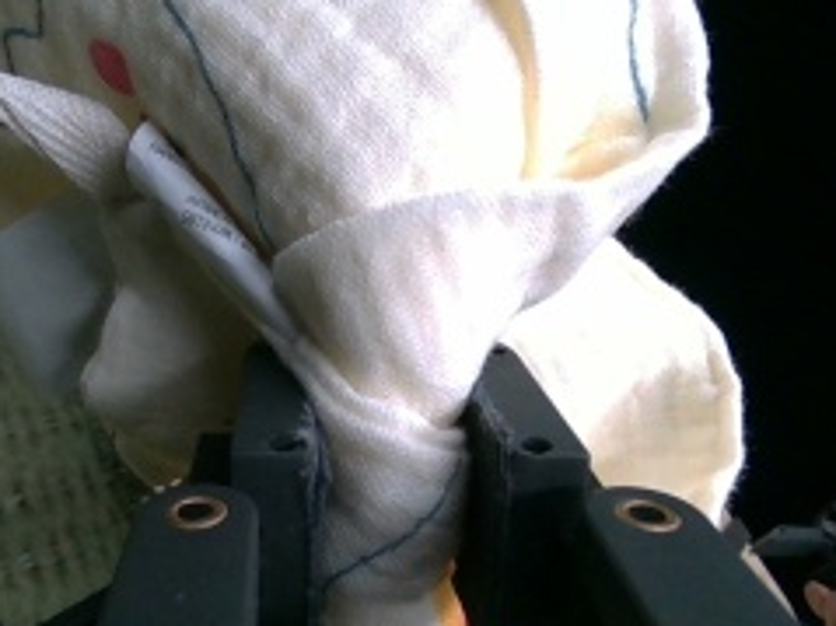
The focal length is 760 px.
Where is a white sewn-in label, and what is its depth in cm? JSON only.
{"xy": [162, 176], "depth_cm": 8.9}
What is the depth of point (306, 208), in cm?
8.4
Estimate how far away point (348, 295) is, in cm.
8.2
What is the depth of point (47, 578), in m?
0.254
